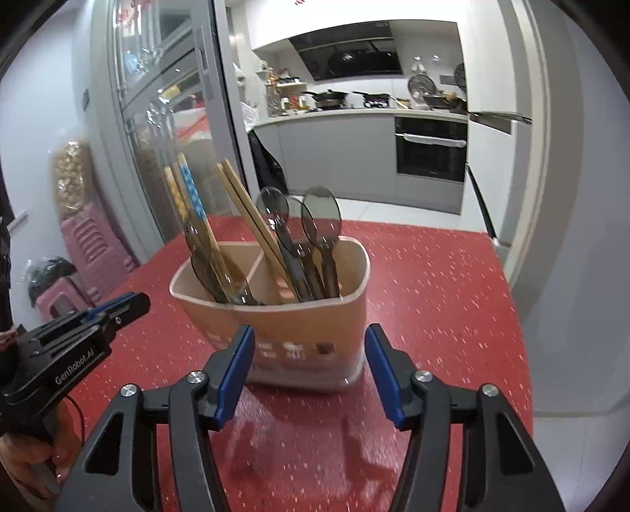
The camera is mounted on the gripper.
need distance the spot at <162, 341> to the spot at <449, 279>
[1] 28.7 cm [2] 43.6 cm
2
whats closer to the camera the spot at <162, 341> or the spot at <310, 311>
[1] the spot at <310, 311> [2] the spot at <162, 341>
1
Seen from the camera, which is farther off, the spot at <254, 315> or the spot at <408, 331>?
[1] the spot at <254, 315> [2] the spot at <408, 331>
2
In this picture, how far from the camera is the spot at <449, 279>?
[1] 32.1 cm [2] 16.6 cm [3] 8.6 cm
1
